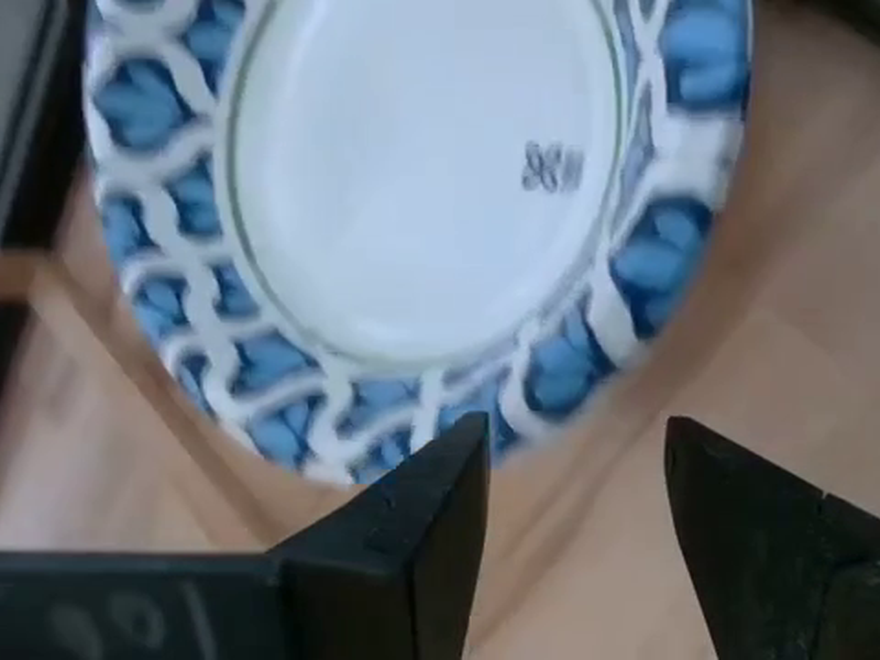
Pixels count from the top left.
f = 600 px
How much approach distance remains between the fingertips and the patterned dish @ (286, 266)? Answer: 0.093 meters more.
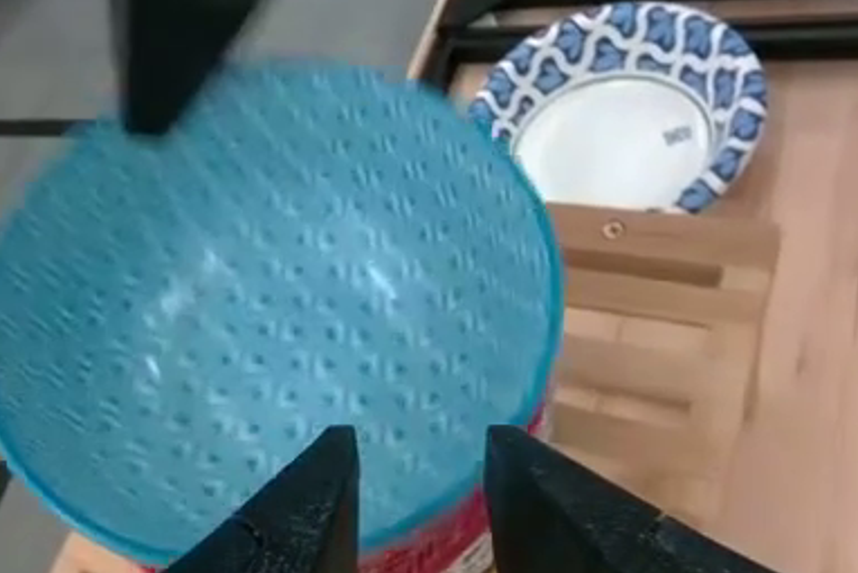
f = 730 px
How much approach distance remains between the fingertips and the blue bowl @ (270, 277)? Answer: 0.083 meters more.
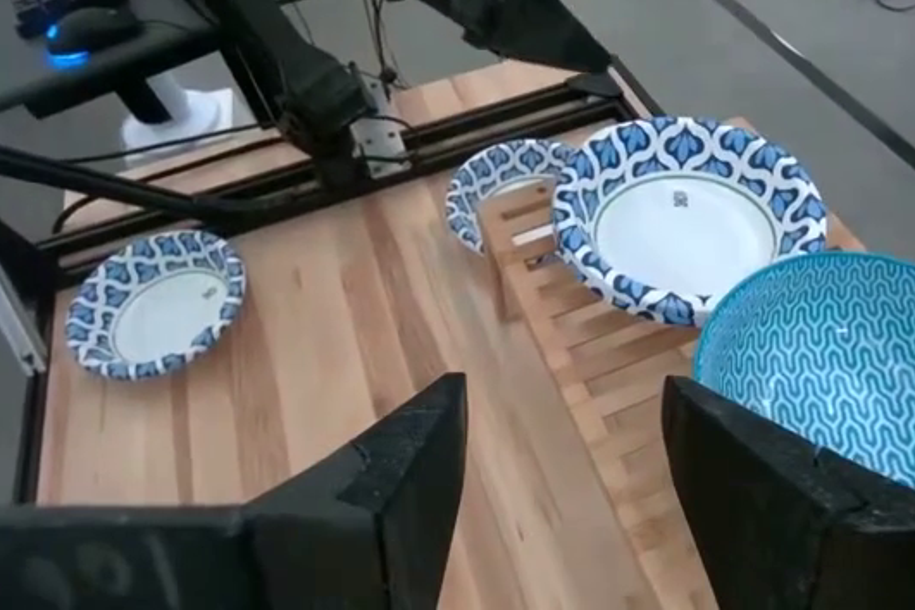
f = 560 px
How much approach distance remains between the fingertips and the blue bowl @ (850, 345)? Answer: 0.129 meters more.
